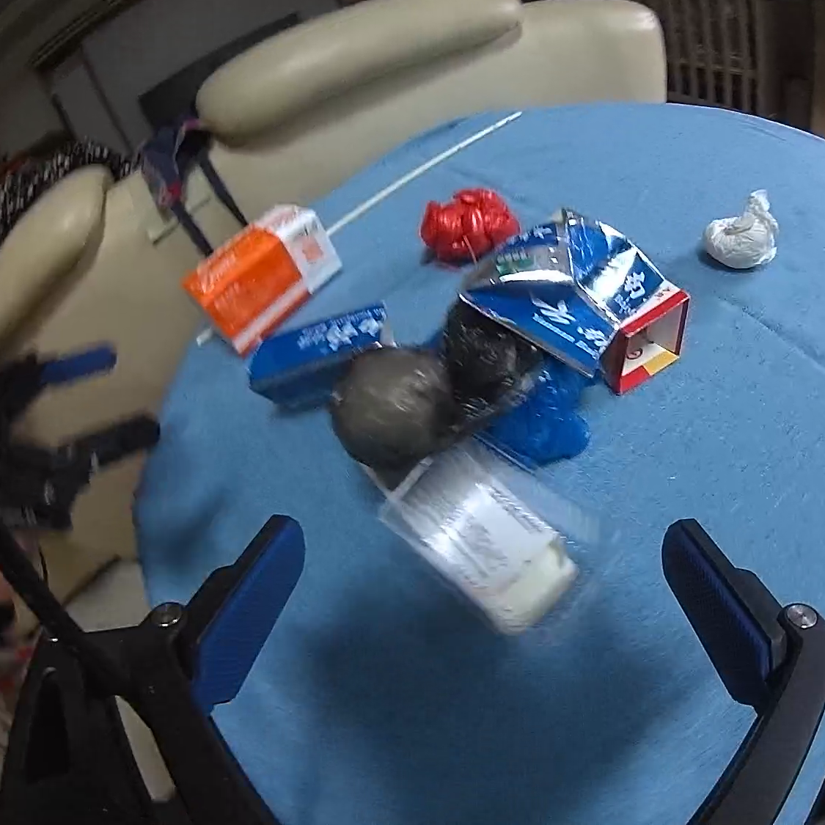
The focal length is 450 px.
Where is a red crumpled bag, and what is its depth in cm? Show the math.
Location: (469, 224)
Endpoints: (422, 243), (510, 210)
Span in pixels = sqrt((510 - 422)**2 + (243 - 210)**2) = 94 px
True span ~ 7.8 cm
Distance from the camera = focal length * true span / span in pixels = 450 * 7.8 / 94 = 37.3 cm
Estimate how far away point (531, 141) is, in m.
0.533
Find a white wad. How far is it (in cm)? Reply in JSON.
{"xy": [741, 235], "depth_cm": 27.0}
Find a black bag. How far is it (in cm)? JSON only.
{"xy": [400, 411], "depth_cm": 15.7}
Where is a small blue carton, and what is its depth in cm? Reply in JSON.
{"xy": [315, 353], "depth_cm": 25.4}
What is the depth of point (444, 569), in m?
0.189
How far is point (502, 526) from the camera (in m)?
0.195
